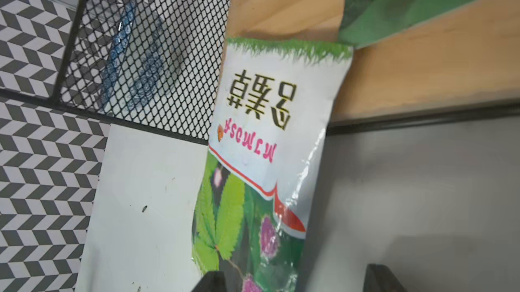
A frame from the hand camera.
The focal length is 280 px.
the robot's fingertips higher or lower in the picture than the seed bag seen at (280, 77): lower
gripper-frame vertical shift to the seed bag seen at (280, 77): up by 4.7 centimetres
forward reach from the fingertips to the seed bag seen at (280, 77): 5.7 centimetres
